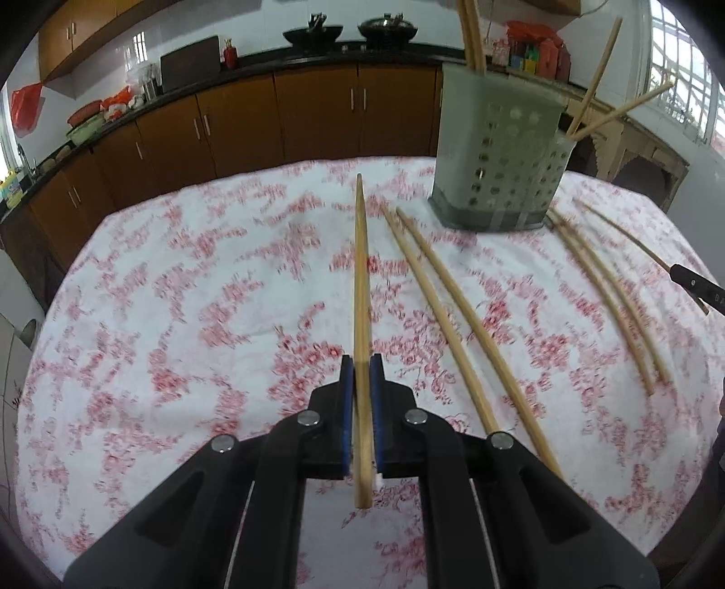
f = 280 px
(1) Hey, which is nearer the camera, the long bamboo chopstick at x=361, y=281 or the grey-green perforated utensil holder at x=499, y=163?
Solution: The long bamboo chopstick
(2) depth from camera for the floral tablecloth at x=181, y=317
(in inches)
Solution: 7.2 inches
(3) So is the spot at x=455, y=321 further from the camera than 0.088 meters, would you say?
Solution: Yes
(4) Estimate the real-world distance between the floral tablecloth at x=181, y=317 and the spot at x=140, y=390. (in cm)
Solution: 6.7 centimeters
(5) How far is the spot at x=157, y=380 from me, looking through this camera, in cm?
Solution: 14.9 centimeters
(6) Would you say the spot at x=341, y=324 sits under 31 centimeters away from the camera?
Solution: Yes
